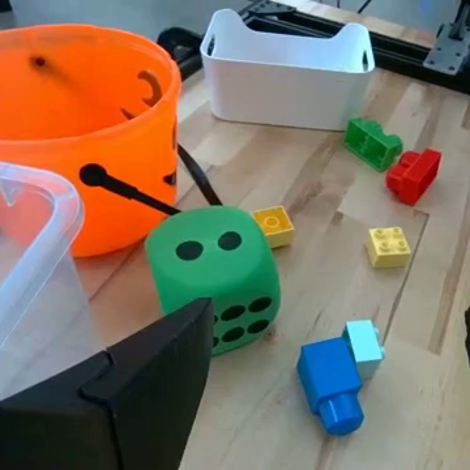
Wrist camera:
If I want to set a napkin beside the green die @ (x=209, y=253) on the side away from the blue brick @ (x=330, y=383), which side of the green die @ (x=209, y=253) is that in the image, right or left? left
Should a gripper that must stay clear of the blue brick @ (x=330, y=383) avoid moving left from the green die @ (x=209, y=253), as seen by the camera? no
